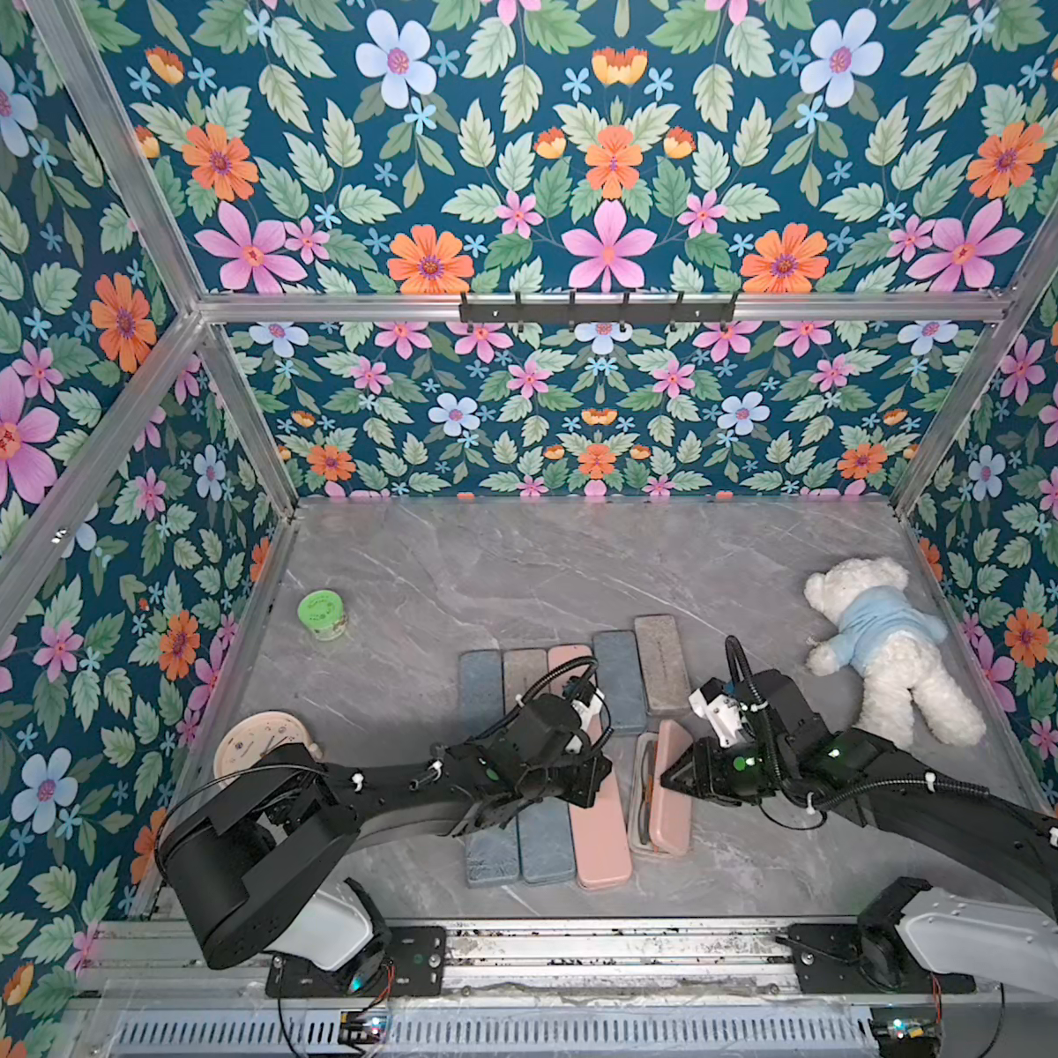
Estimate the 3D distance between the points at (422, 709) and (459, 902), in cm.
27.1
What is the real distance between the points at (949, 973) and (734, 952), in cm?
23.4
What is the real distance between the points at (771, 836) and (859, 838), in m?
0.114
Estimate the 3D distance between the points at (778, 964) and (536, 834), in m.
0.319
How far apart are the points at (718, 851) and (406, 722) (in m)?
0.470
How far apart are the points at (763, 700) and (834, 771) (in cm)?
9.4
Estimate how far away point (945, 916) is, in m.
0.603
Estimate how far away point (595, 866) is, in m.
0.792
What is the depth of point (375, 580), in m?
1.114
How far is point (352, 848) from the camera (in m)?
0.457
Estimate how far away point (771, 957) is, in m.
0.759
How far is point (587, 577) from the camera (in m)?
1.113
